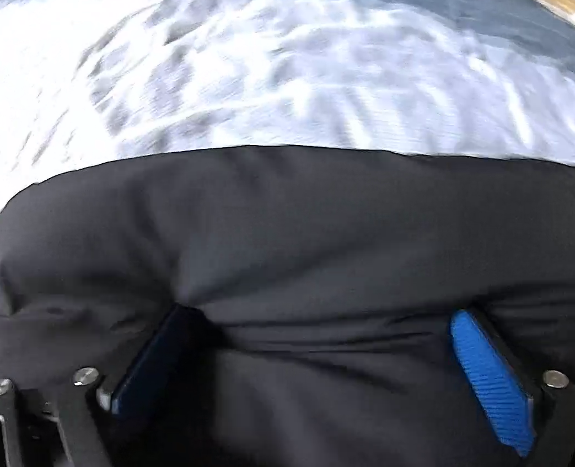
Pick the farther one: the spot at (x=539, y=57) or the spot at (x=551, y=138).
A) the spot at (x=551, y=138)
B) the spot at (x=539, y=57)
B
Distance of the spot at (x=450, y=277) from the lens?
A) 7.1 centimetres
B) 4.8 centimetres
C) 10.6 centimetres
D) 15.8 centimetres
C
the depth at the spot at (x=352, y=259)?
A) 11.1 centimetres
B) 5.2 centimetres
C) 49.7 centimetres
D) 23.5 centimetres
A
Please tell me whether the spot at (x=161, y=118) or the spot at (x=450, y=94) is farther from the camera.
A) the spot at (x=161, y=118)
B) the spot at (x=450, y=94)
B
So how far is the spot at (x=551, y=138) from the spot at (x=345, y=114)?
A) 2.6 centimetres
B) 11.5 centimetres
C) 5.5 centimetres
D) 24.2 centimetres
D
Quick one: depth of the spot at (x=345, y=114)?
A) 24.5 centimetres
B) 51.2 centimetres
A
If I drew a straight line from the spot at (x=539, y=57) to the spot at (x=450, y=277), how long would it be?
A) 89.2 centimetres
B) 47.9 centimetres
B
